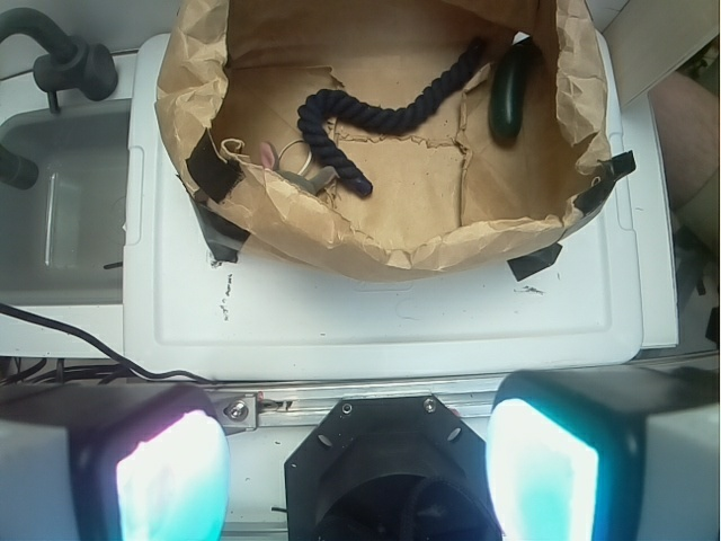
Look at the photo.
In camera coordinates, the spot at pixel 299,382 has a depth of 0.281 meters.
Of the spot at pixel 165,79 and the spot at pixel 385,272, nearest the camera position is the spot at pixel 385,272.
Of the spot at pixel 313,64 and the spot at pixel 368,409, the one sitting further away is the spot at pixel 313,64.
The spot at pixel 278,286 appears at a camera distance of 0.286 meters.
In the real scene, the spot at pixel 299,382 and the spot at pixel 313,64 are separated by 0.256 meters, point to point.
